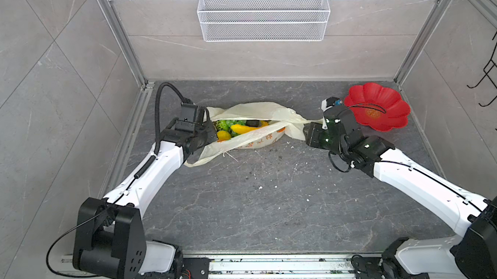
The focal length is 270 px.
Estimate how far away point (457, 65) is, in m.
0.932
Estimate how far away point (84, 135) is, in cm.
86.4
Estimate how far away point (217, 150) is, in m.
0.848
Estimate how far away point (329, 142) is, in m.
0.686
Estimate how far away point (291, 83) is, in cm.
121.6
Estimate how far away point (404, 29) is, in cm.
106.7
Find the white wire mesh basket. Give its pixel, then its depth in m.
(220, 20), 0.955 m
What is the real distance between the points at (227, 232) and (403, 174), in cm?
54.8
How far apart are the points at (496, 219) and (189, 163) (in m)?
0.700
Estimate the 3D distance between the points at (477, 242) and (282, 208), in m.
0.539
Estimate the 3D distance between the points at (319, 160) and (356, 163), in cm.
40.6
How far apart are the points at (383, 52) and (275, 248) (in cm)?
89.3
